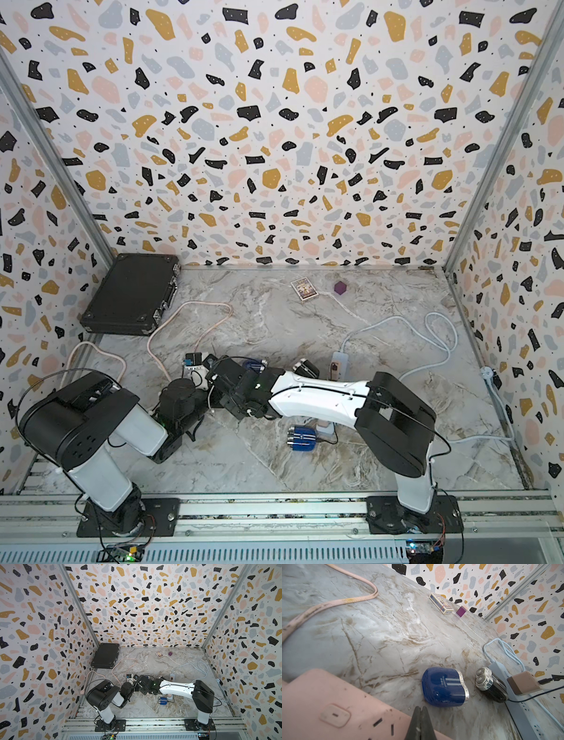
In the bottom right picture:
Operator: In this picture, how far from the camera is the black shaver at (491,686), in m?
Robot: 0.198
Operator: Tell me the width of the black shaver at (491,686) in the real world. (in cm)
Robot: 4.2
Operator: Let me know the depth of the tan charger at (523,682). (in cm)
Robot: 22.2
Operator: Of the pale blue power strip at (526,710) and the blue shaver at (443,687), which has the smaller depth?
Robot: blue shaver
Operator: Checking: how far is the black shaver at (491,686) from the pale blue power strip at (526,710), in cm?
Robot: 10.9
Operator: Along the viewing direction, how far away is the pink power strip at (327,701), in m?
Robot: 0.070
